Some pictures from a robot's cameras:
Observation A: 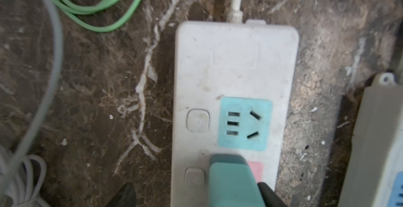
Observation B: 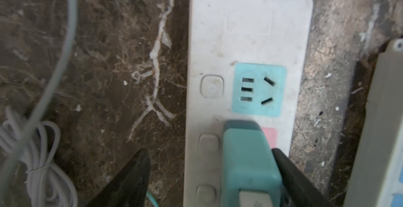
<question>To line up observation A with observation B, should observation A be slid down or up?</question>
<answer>Up.</answer>
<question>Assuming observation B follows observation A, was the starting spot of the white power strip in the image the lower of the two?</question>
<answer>Yes.</answer>
